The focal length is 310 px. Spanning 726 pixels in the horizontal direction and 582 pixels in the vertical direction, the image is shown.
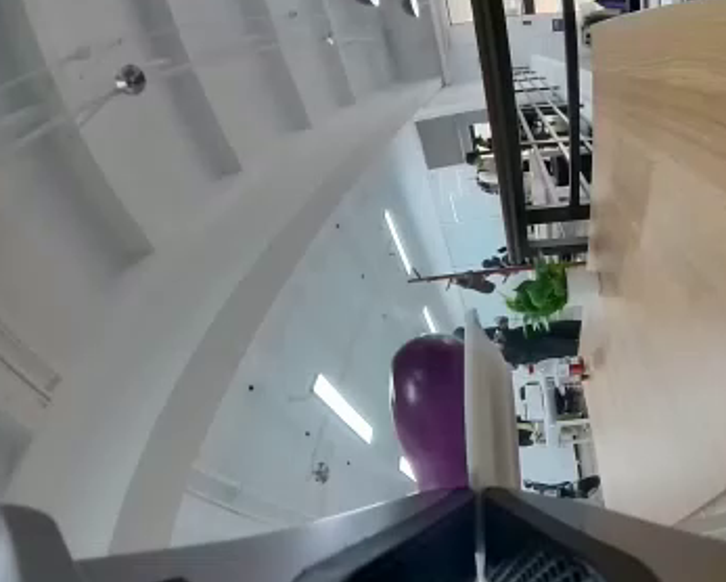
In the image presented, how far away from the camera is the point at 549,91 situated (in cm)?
280.7

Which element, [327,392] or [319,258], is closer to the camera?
[327,392]

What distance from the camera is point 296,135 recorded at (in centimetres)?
384.3

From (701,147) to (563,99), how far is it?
3.320 m

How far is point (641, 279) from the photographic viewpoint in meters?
0.362

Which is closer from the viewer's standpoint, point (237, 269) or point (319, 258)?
point (237, 269)

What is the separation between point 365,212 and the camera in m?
5.087

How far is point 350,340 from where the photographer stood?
4.259 meters

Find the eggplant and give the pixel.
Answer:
(427,409)

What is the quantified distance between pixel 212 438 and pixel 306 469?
1178 mm

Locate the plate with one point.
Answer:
[484,400]

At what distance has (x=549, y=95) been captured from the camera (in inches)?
107.05

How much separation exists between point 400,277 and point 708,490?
5768 millimetres

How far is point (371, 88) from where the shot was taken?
5.225 meters

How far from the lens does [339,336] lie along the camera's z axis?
4067 millimetres

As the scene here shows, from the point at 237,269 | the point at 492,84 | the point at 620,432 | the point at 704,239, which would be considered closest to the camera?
the point at 704,239

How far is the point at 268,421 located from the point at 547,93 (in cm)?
431.9

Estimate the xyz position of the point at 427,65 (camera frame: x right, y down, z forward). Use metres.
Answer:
(0.952, -4.417, 5.592)

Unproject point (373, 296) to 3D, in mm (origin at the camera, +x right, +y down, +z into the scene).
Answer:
(156, 78, 5011)
